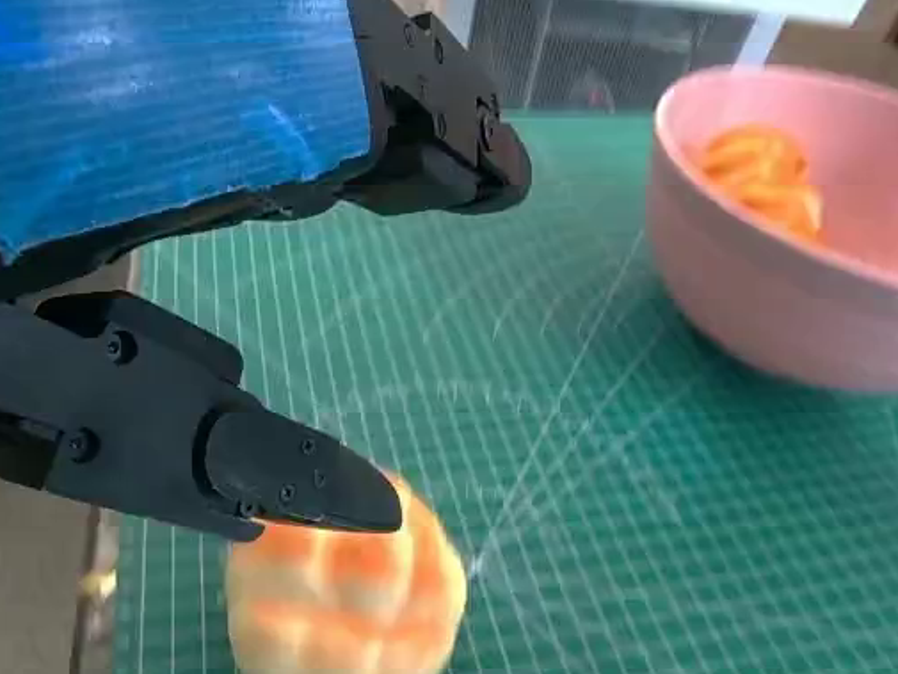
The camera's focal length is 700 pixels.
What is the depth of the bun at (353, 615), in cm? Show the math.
True span ≈ 6.8 cm
Opposite edges: (236, 667), (463, 567)
Span in the image = sqrt((463 - 236)^2 + (667 - 567)^2) = 248 px
Depth = focal length * true span / span in the image = 700 * 6.8 / 248 = 19.2 cm
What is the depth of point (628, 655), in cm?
23.5
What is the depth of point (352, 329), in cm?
33.0
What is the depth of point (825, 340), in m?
0.26
